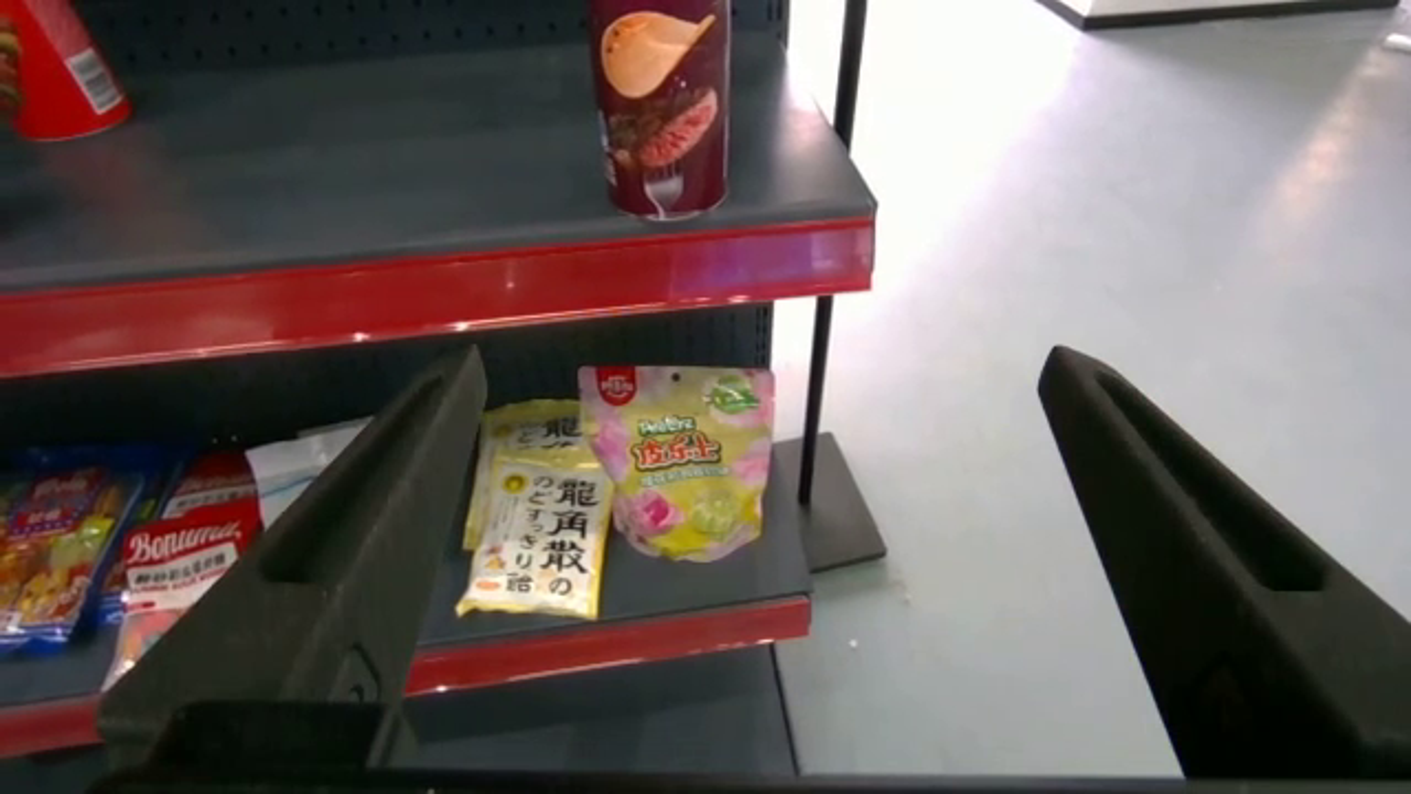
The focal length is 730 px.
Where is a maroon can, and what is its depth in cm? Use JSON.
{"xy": [658, 36], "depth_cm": 32.3}
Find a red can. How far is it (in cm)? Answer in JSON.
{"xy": [71, 100], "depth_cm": 47.6}
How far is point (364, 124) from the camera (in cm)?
49.2
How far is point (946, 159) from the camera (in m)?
2.383
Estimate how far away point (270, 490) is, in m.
0.737
